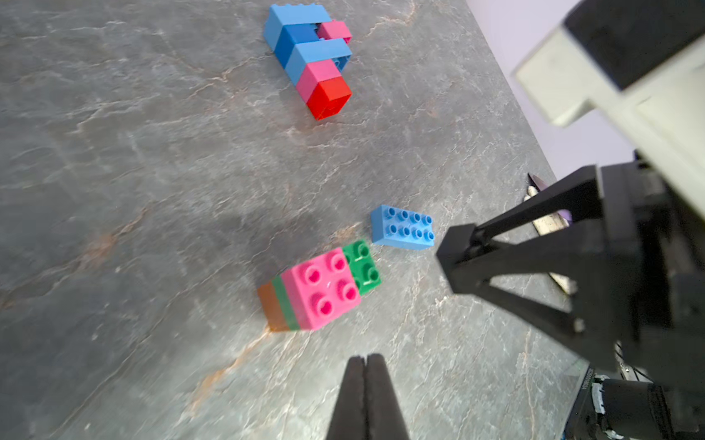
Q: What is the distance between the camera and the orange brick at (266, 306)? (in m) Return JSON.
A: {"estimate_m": 0.195}
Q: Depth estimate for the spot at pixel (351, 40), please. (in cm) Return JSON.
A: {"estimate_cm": 35.1}
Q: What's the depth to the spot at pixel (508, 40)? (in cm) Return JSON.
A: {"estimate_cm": 58.1}
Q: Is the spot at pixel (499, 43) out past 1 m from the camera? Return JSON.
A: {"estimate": false}
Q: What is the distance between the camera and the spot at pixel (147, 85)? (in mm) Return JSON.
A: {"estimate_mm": 209}
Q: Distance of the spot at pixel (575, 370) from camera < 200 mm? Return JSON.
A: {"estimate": false}
